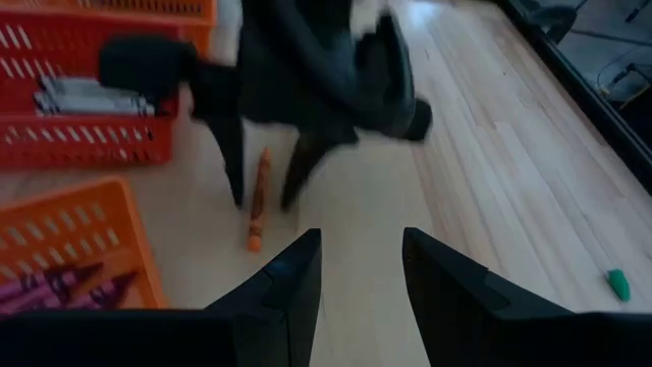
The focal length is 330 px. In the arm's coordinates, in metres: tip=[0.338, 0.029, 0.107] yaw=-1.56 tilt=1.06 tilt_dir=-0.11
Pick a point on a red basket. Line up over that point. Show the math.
Red basket: pixel (51, 41)
Where the gripper would land: (304, 337)
Offset right in the picture ~ -0.208 m
Offset up in the picture ~ 0.181 m
Picture right, in the arm's axes = (cos(yaw), sin(yaw)) = (cos(-1.56), sin(-1.56)) = (0.011, -1.000)
Picture up, in the arm's axes = (-sin(yaw), cos(yaw)) = (1.000, 0.011)
Move = offset right * picture right + offset up * picture up = -0.208 * (0.011, -1.000) + 0.181 * (1.000, 0.011) = (0.179, 0.210) m
New position = tip + move = (0.338, 0.029) + (0.179, 0.210) = (0.517, 0.239) m
Distance to move = sqrt(0.179**2 + 0.210**2) = 0.276 m
Lined up to begin with (within 0.02 m)? 0.276 >= 0.02, so no
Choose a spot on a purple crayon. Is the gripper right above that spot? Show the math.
Purple crayon: pixel (51, 294)
Where the gripper would land: (304, 337)
Offset right in the picture ~ -0.140 m
Offset up in the picture ~ 0.010 m
Picture right, in the arm's axes = (cos(yaw), sin(yaw)) = (cos(-1.56), sin(-1.56)) = (0.011, -1.000)
Picture up, in the arm's axes = (-sin(yaw), cos(yaw)) = (1.000, 0.011)
Move = offset right * picture right + offset up * picture up = -0.140 * (0.011, -1.000) + 0.010 * (1.000, 0.011) = (0.008, 0.140) m
New position = tip + move = (0.338, 0.029) + (0.008, 0.140) = (0.346, 0.169) m
Distance to move = sqrt(0.008**2 + 0.140**2) = 0.140 m
Lined up (within 0.02 m)? 0.140 >= 0.02, so no
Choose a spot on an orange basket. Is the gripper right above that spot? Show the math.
Orange basket: pixel (75, 225)
Where the gripper would land: (304, 337)
Offset right in the picture ~ -0.133 m
Offset up in the picture ~ 0.039 m
Picture right, in the arm's axes = (cos(yaw), sin(yaw)) = (cos(-1.56), sin(-1.56)) = (0.011, -1.000)
Picture up, in the arm's axes = (-sin(yaw), cos(yaw)) = (1.000, 0.011)
Move = offset right * picture right + offset up * picture up = -0.133 * (0.011, -1.000) + 0.039 * (1.000, 0.011) = (0.038, 0.133) m
New position = tip + move = (0.338, 0.029) + (0.038, 0.133) = (0.376, 0.162) m
Distance to move = sqrt(0.038**2 + 0.133**2) = 0.138 m
Lined up (within 0.02 m)? 0.138 >= 0.02, so no
